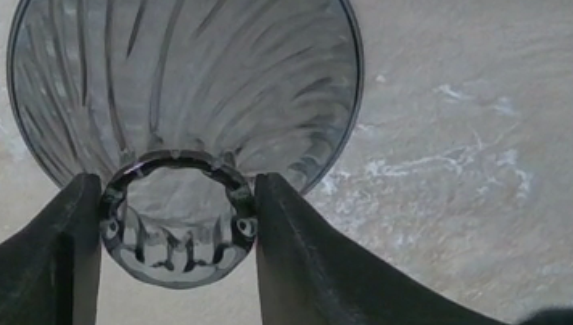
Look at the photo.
Question: Give the 3D distance separating pixel column 5, row 187 and pixel column 13, row 168. (in millimeters) Digits only.
Answer: 8

Question: Give the 3D distance separating pixel column 0, row 82 and pixel column 552, row 285. (in millimeters) Digits only.
Answer: 200

Question: Give the 3D distance separating pixel column 20, row 182 and pixel column 74, row 129. (in millimeters) Digits only.
Answer: 28

Question: How far away from the viewer does pixel column 5, row 187 sit (millimeters)? Digits only.
Answer: 223

Question: What's the range from the camera to pixel column 253, row 282 (millimeters)? Digits only.
Answer: 249

